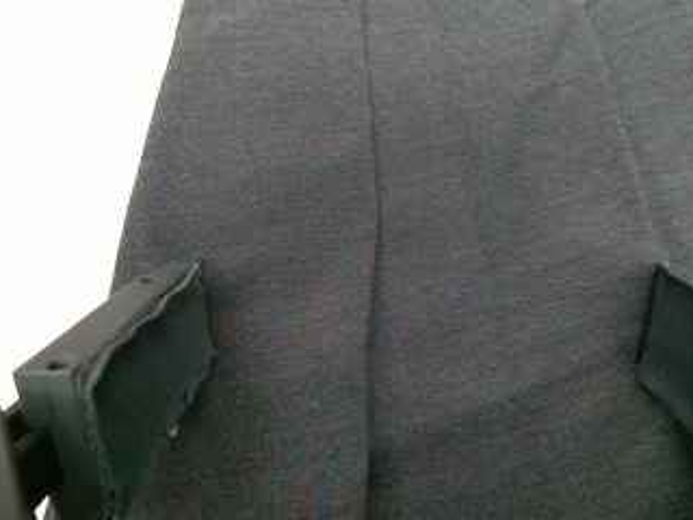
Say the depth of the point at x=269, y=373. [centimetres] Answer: Approximately 10.9 cm.
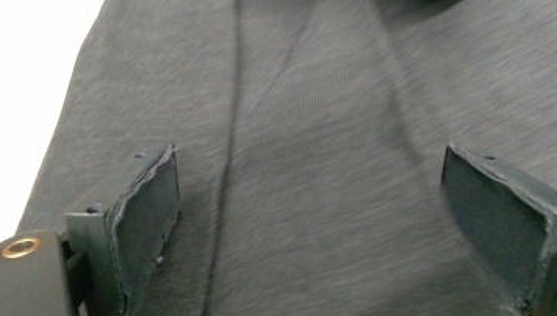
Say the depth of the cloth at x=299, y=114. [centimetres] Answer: Approximately 12.1 cm.
